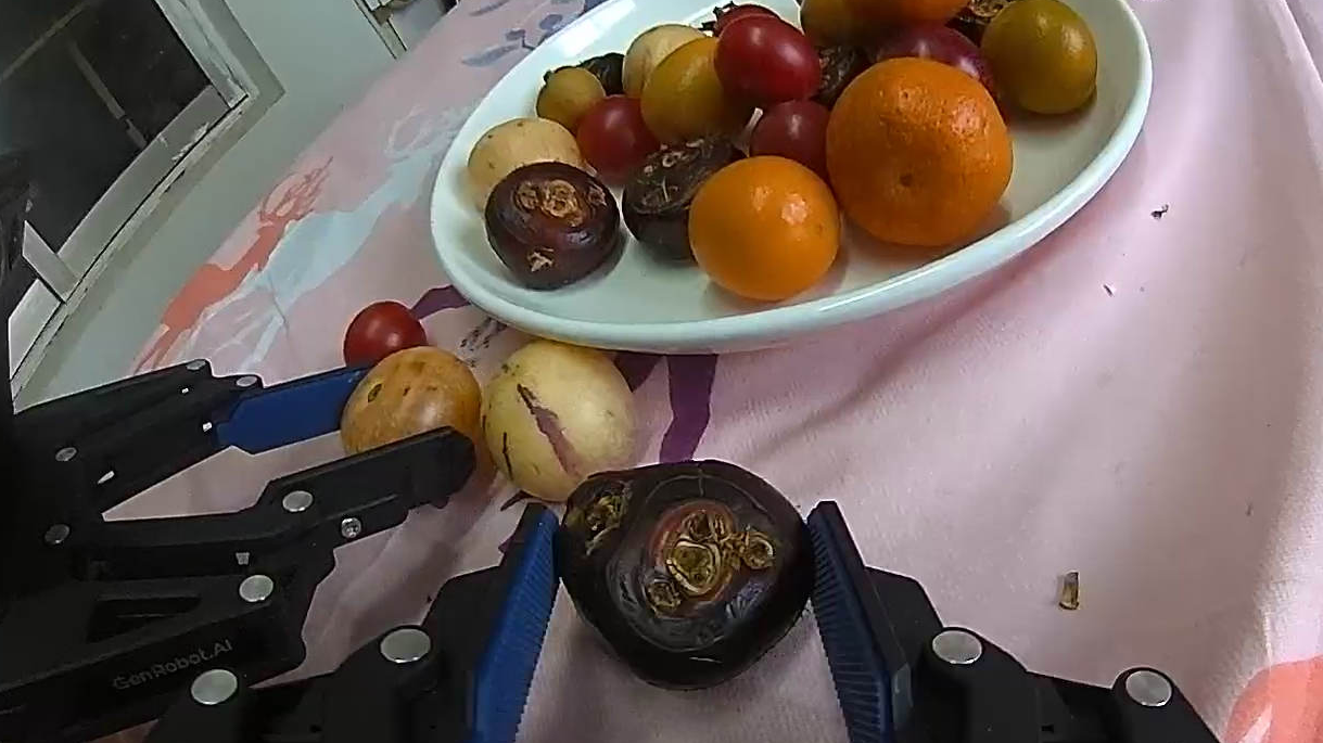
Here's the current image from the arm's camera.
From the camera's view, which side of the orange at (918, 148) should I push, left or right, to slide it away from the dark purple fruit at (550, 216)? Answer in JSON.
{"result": "left"}
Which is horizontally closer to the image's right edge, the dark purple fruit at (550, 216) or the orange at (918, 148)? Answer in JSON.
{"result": "the orange"}
